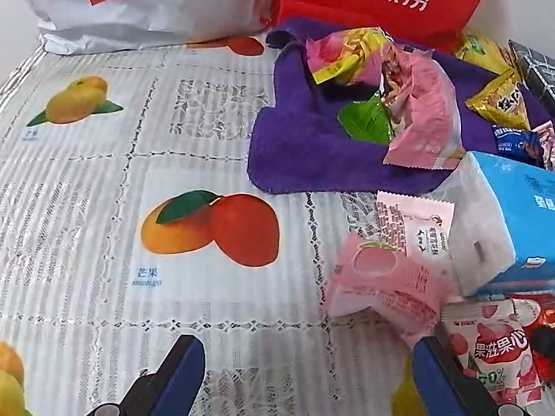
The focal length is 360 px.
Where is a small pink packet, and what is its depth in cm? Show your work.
Location: (374, 276)
Edges: (333, 271), (440, 311)
Span in the image = √((440 − 333)² + (311 − 271)²) = 114 px
Real span ≈ 6.1 cm
Distance from the camera = focal length × real span ÷ span in the image = 360 × 6.1 ÷ 114 = 19.3 cm
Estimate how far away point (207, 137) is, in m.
0.245
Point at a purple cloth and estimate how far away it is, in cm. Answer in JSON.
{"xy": [300, 149], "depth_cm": 21.5}
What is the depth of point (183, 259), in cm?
19.1
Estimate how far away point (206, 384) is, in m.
0.159
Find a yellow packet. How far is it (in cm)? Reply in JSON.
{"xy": [501, 104], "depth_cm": 33.9}
